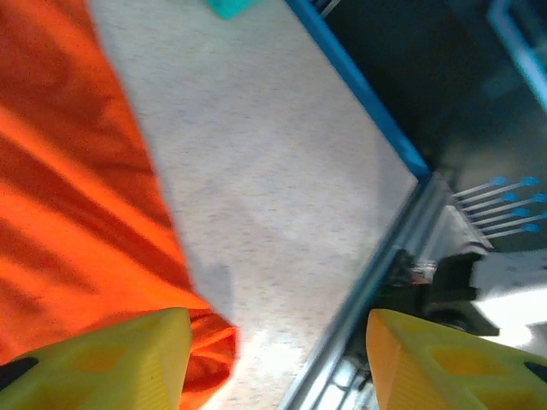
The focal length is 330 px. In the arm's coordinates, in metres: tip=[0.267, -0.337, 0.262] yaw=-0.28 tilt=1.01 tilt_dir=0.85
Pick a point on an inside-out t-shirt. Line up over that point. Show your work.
Inside-out t-shirt: pixel (68, 188)
Spot straight below the gripper: (120, 336)
Offset right in the image ≈ -0.065 m
Offset up in the image ≈ 0.114 m
Image right, in the arm's axes = (cos(yaw), sin(yaw)) = (cos(-0.28), sin(-0.28)) = (0.961, -0.276)
Image up, in the arm's axes = (-sin(yaw), cos(yaw)) = (0.276, 0.961)
Move = offset right × image right + offset up × image up = -0.065 × (0.961, -0.276) + 0.114 × (0.276, 0.961) = (-0.031, 0.127) m
New position = tip + move = (0.267, -0.337) + (-0.031, 0.127) = (0.236, -0.210) m
Length of the move = √((-0.031)² + 0.127²) = 0.131 m
Lined up to begin with (within 0.02 m)? 0.131 ≥ 0.02, so no
